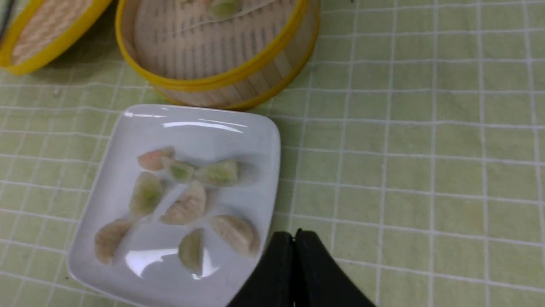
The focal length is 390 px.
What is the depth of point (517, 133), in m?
0.388
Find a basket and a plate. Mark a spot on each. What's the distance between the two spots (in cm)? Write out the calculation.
Basket: pixel (230, 79), depth ≈ 43.1 cm
Plate: pixel (213, 135), depth ≈ 47.6 cm
Difference in the image plane ≈ 6.6 cm
Depth difference = 47.6 - 43.1 = 4.5 cm
Distance = sqrt(difference in the image plane^2 + depth difference^2) = sqrt(6.6^2 + 4.5^2) = 8.0 cm
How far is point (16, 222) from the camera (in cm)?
52.2
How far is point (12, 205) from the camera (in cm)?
53.4
